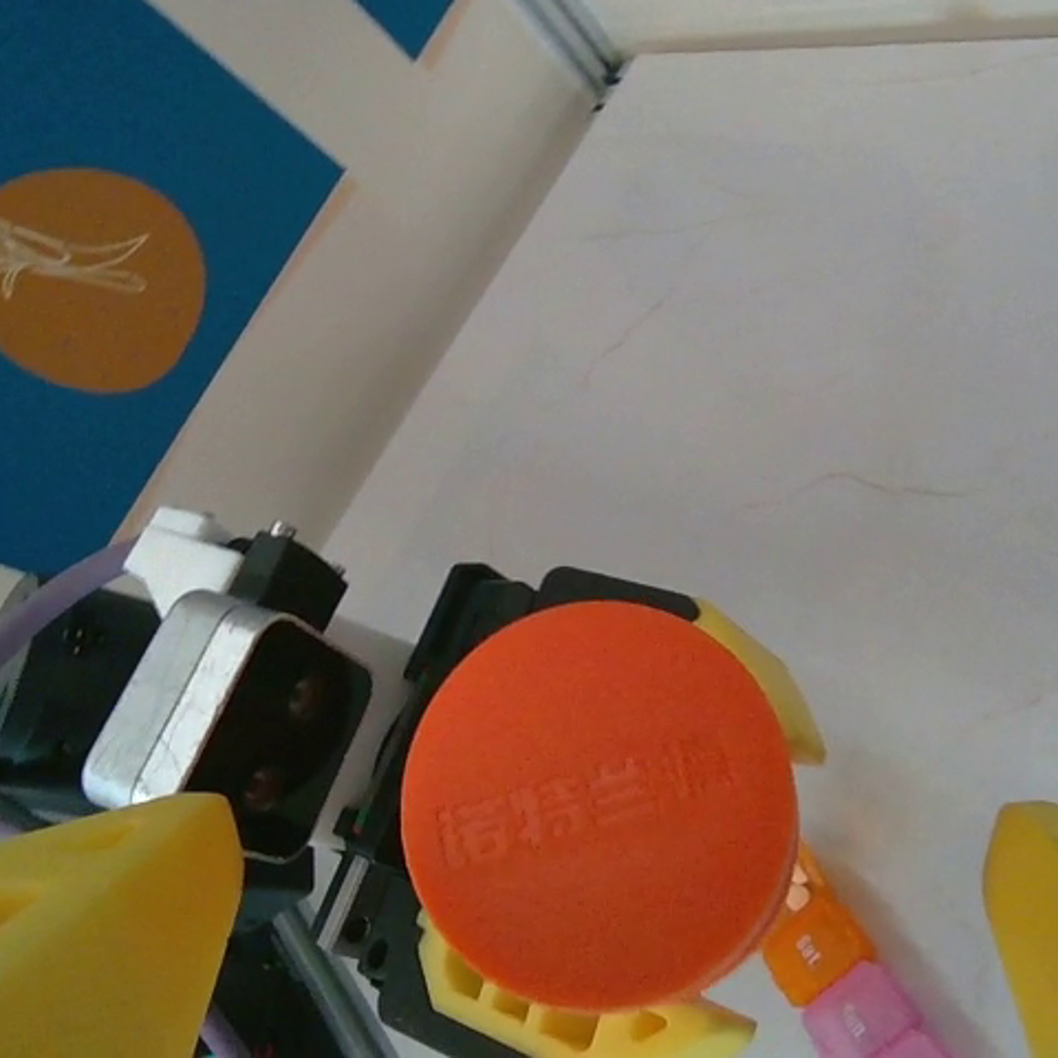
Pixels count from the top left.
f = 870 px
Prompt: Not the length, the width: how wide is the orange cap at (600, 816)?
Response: Approx. 4.8 cm.

